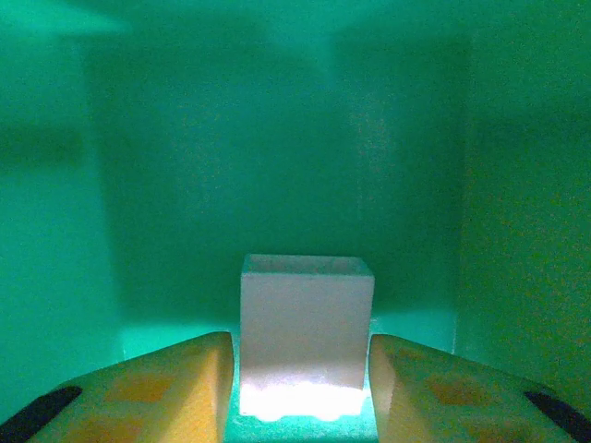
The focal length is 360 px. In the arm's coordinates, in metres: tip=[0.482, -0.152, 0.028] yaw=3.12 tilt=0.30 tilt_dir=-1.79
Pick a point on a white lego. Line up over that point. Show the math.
White lego: pixel (307, 324)
Where the gripper would land: (300, 352)
Gap right in the picture ≈ 0.001 m
Gap up in the picture ≈ 0.012 m
Picture right, in the arm's axes = (cos(yaw), sin(yaw)) = (cos(3.12), sin(3.12)) = (-1.000, 0.022)
Picture up, in the arm's axes = (-sin(yaw), cos(yaw)) = (-0.022, -1.000)
Move = gap right × picture right + gap up × picture up = 0.001 × (-1.000, 0.022) + 0.012 × (-0.022, -1.000) = (-0.001, -0.012) m
New position = tip + move = (0.482, -0.152) + (-0.001, -0.012) = (0.481, -0.164) m
Length of the move = √((-0.001)² + (-0.012)²) = 0.012 m
Lined up already (within 0.02 m)? 0.012 < 0.02, so yes
